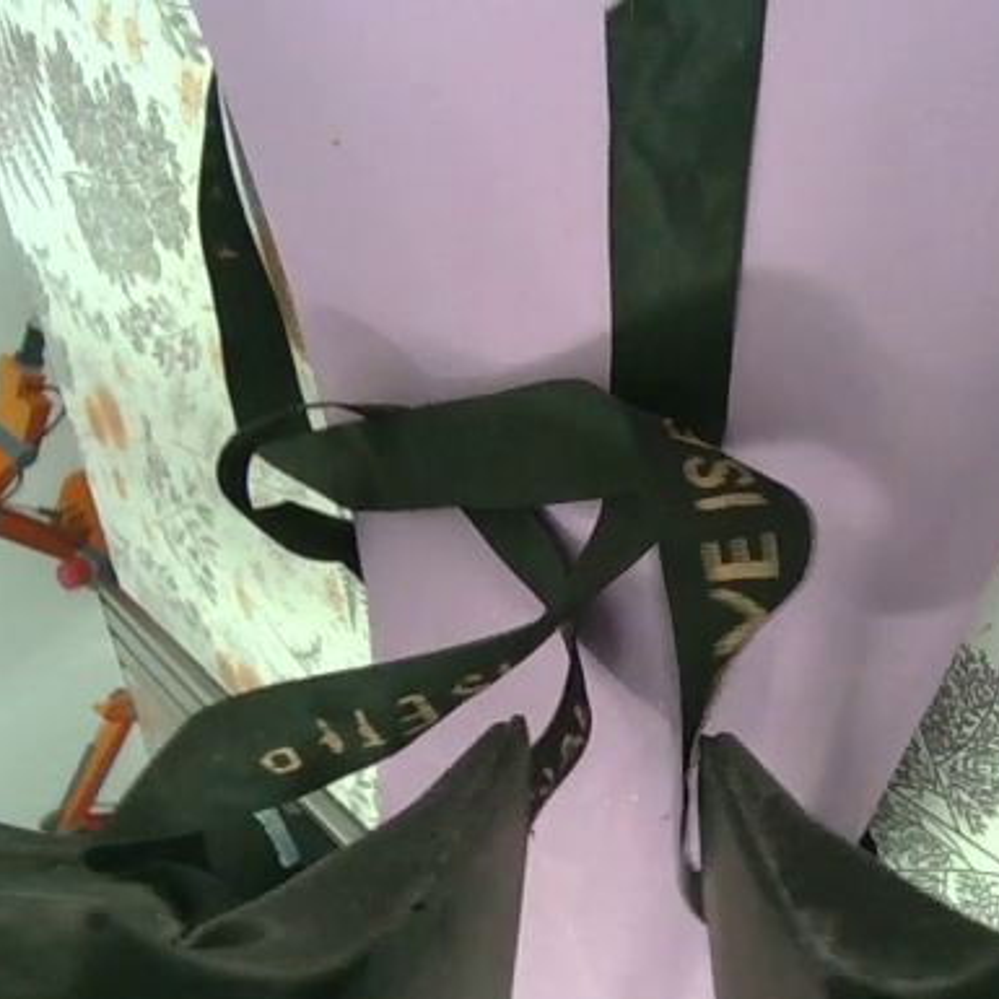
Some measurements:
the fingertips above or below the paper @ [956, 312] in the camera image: below
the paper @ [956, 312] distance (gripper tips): 78 millimeters
